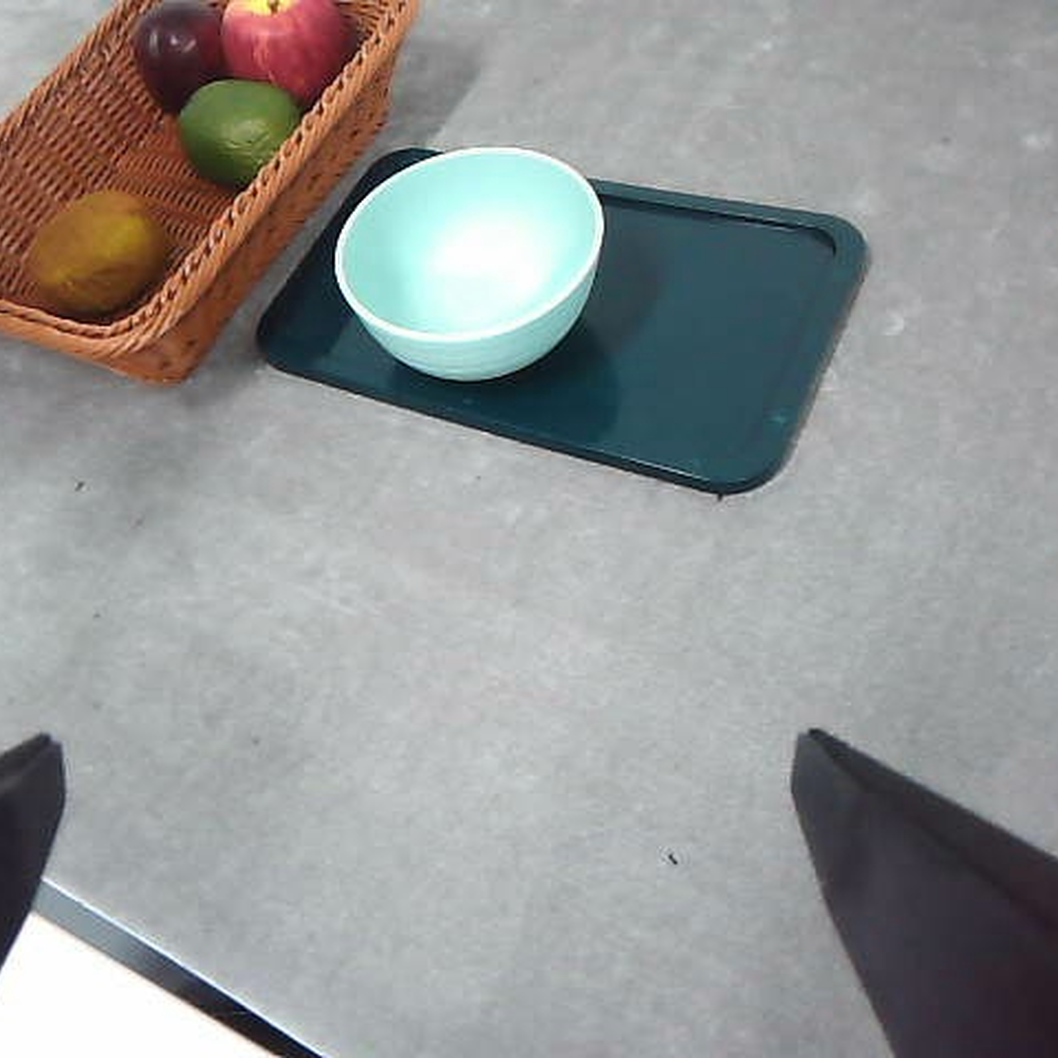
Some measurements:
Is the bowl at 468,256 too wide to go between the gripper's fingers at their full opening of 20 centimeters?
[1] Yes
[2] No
[2] No

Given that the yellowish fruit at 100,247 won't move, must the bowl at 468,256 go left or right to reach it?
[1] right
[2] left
[2] left

